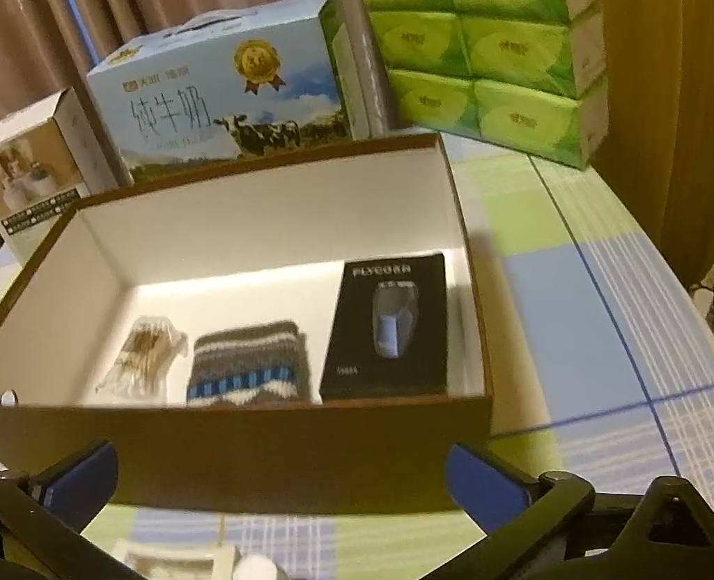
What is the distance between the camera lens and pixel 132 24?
1167 mm

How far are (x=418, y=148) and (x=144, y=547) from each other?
0.344 metres

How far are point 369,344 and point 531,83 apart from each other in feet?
1.135

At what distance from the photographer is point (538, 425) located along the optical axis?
0.321 meters

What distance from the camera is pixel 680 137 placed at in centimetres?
69.6

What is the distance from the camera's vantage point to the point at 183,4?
3.882 feet

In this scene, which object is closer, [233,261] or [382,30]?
[233,261]

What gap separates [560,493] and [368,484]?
197 millimetres

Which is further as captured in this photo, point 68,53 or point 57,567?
point 68,53

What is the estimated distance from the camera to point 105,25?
3.740 feet

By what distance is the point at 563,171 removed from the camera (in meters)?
0.530

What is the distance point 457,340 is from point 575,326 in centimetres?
10.2

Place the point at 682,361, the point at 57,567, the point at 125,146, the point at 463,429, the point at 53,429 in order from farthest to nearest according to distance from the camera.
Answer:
the point at 125,146 → the point at 682,361 → the point at 53,429 → the point at 463,429 → the point at 57,567

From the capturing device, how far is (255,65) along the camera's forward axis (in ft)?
1.552

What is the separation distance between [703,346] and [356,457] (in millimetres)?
287

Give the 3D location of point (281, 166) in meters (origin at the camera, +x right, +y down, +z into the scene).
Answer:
(-0.060, -0.100, 0.411)

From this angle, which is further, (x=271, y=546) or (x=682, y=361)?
(x=682, y=361)

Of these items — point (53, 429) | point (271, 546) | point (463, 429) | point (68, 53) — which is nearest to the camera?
point (463, 429)

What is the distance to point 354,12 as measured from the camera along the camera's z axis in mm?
1129

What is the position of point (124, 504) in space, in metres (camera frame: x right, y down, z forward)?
(-0.164, 0.154, 0.323)

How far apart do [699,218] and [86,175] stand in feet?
3.227

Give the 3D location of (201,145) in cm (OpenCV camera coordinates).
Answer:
(-16.8, -16.2, 54.2)

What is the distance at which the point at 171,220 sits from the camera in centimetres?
44.7
